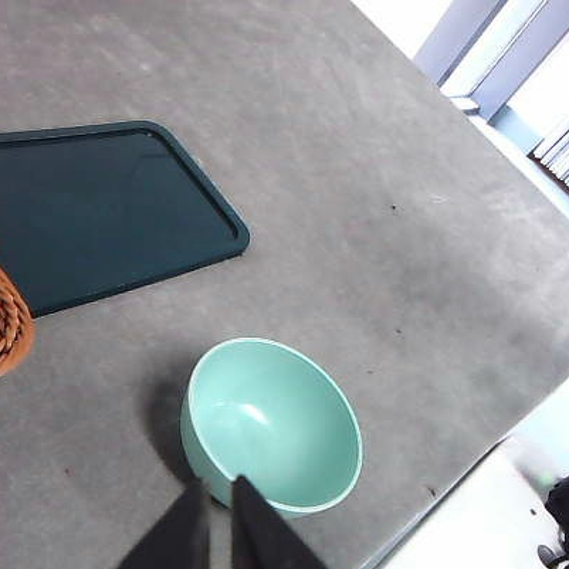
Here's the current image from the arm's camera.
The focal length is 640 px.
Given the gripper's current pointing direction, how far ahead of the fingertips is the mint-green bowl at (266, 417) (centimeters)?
about 29.7 cm
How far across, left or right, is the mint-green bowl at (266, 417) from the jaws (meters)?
0.030 m right
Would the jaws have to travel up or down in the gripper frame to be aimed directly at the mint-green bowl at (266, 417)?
down
